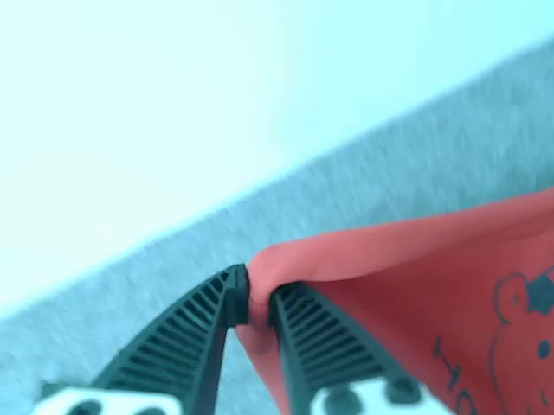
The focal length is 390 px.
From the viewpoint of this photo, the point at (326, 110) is 38.8 centimetres away.
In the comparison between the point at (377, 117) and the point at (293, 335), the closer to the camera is the point at (293, 335).
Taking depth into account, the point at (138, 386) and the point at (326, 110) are 34.5 centimetres apart.
